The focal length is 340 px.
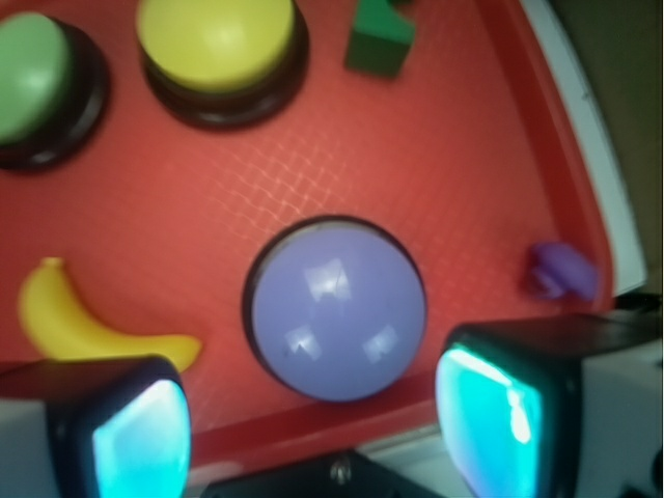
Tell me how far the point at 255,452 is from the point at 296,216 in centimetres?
11.2

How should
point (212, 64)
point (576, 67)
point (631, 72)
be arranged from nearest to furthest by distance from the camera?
point (212, 64)
point (631, 72)
point (576, 67)

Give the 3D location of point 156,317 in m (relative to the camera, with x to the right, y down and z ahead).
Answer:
(-0.079, 0.032, 0.167)

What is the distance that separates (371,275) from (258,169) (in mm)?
81

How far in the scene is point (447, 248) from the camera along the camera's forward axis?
0.573 ft

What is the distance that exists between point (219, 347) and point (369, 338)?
76 mm

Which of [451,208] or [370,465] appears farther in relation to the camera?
[451,208]

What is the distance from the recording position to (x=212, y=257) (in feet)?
0.557

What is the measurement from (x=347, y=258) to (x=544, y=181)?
124 mm

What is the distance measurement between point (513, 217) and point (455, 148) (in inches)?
1.86

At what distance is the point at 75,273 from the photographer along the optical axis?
167 mm

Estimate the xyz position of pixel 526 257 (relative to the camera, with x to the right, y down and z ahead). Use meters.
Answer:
(0.111, 0.002, 0.176)

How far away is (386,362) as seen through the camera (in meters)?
0.137

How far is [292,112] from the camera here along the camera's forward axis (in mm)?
176

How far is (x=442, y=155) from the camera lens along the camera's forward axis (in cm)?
17.8

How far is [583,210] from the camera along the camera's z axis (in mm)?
164

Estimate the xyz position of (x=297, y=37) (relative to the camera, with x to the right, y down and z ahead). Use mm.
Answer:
(-9, -102, 157)

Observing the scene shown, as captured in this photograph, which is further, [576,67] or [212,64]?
[576,67]

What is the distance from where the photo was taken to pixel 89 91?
0.524 ft

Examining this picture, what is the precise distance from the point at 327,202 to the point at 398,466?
5.30 inches

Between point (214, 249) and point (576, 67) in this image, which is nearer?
point (214, 249)

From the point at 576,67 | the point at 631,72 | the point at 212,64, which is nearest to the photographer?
the point at 212,64

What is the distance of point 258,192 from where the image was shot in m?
0.173
